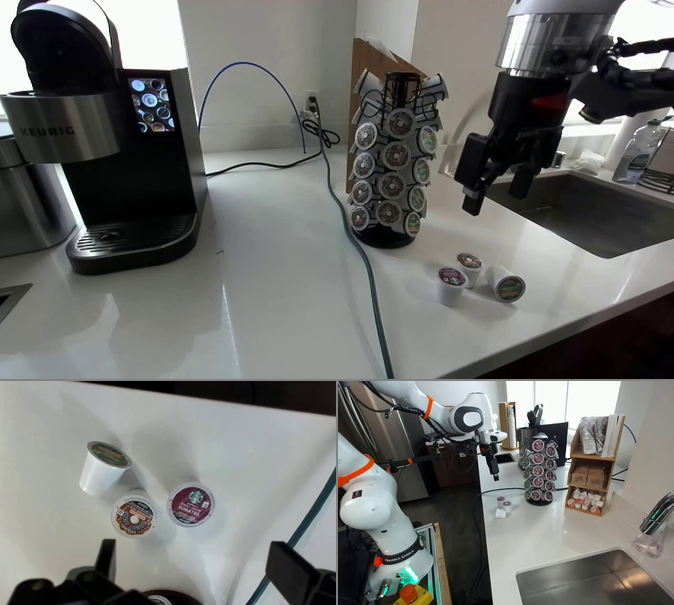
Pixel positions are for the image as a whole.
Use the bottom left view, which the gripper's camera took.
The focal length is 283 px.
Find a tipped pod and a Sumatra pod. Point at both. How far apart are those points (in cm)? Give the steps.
Tipped pod: at (102, 471), depth ≈ 28.1 cm
Sumatra pod: at (191, 505), depth ≈ 29.4 cm
Difference across the image ≈ 9.6 cm
Depth difference = 29.4 - 28.1 = 1.3 cm
Total distance = sqrt(difference across the image^2 + depth difference^2) = sqrt(9.6^2 + 1.3^2) = 9.7 cm
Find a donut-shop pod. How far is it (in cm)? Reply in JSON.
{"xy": [133, 517], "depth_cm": 30.0}
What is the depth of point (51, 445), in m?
0.318
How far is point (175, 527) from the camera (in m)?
0.352
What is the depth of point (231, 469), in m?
0.318
